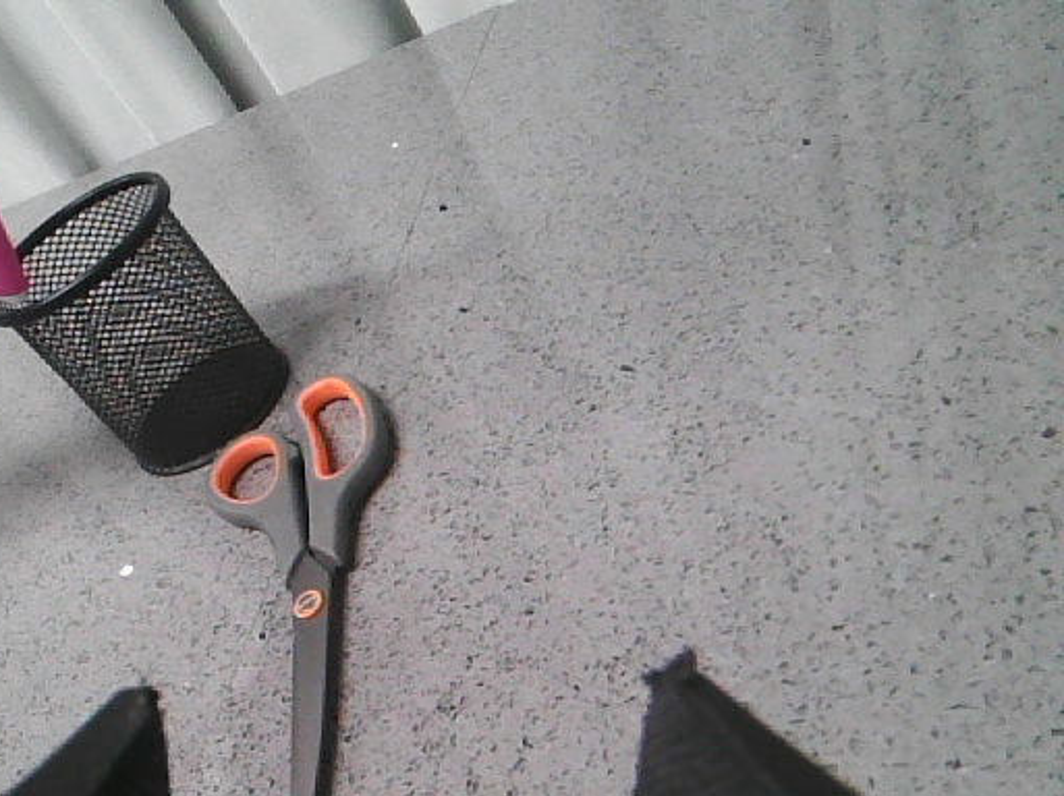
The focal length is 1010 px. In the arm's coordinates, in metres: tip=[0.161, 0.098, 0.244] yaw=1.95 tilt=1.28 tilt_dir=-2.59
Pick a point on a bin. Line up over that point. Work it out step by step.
Bin: at (135, 316)
Going straight down, the gripper lands: below the image
Error right in the image: about -0.142 m
Error up in the image: about 0.278 m
Image right, in the arm's axes = (cos(yaw), sin(yaw)) = (cos(1.95), sin(1.95)) = (-0.370, 0.929)
Image up, in the arm's axes = (-sin(yaw), cos(yaw)) = (-0.929, -0.370)
Move = error right * image right + error up * image up = -0.142 * (-0.370, 0.929) + 0.278 * (-0.929, -0.370) = (-0.206, -0.235) m
New position = tip + move = (0.161, 0.098) + (-0.206, -0.235) = (-0.045, -0.137) m
Distance to move = sqrt((-0.206)^2 + (-0.235)^2) = 0.313 m
Already lined up (within 0.02 m)? 0.313 >= 0.02, so no
